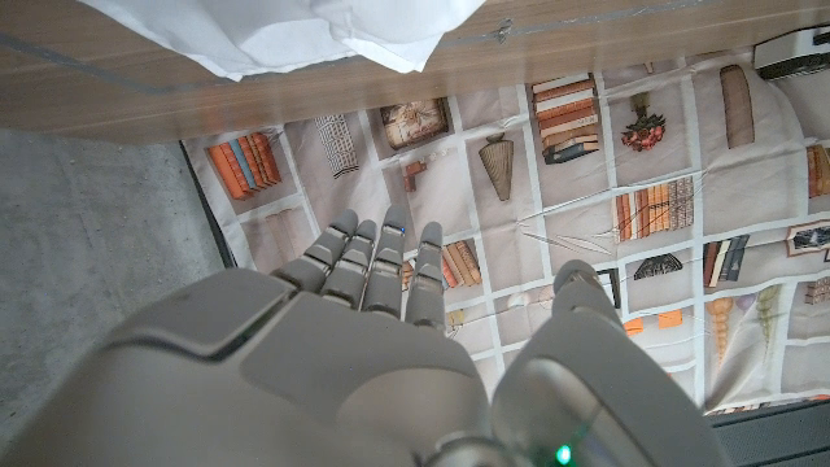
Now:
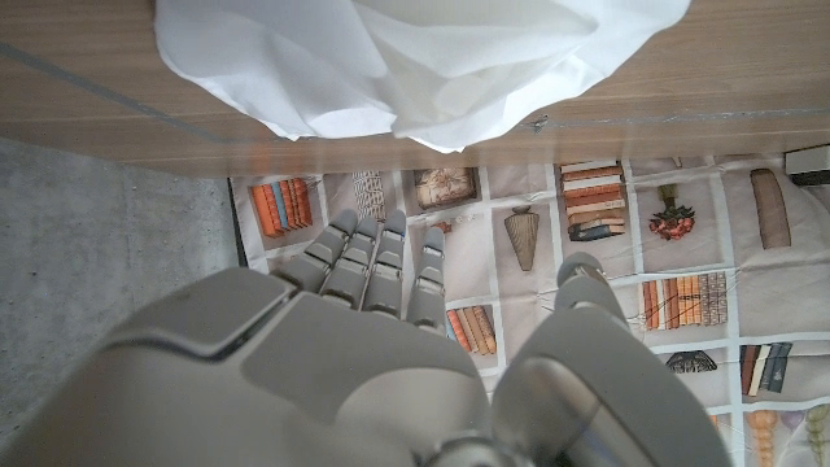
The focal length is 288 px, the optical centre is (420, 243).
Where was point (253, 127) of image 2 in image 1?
[186, 68]
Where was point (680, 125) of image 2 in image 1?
[650, 19]
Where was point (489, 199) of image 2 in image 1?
[462, 130]
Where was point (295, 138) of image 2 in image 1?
[238, 77]
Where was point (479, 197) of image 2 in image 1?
[451, 130]
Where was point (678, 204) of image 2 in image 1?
[650, 113]
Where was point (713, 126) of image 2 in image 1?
[684, 17]
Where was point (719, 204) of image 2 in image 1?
[688, 108]
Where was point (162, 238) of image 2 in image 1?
[121, 213]
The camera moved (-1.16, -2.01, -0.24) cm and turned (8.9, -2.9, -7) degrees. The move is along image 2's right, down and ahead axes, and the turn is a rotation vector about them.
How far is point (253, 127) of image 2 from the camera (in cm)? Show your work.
Match in image 1: (186, 68)
Lens distortion: small, but non-square pixels can throw off triangulation
Depth ≈ 33.8 cm
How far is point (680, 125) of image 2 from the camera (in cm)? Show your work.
Match in image 1: (650, 19)
Lens distortion: small, but non-square pixels can throw off triangulation
Depth ≈ 40.4 cm
